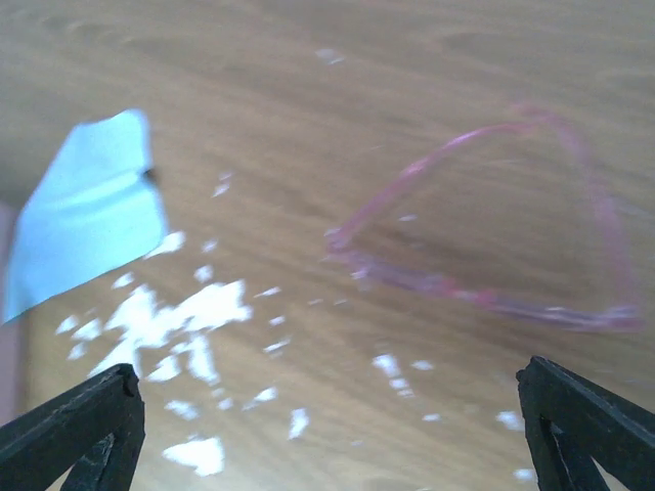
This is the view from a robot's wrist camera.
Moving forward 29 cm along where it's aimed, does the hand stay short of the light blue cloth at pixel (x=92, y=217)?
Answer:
no
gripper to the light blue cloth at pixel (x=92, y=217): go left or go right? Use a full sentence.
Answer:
Measured against the claw, the light blue cloth at pixel (x=92, y=217) lies left.
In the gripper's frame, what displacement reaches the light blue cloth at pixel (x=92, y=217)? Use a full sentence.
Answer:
In the end effector's own frame, reaching the light blue cloth at pixel (x=92, y=217) takes a move of 16.5 cm to the left, 3.2 cm down and 18.6 cm forward.
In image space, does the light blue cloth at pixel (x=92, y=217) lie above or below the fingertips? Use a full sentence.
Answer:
In the camera image, the light blue cloth at pixel (x=92, y=217) is above the fingertips.
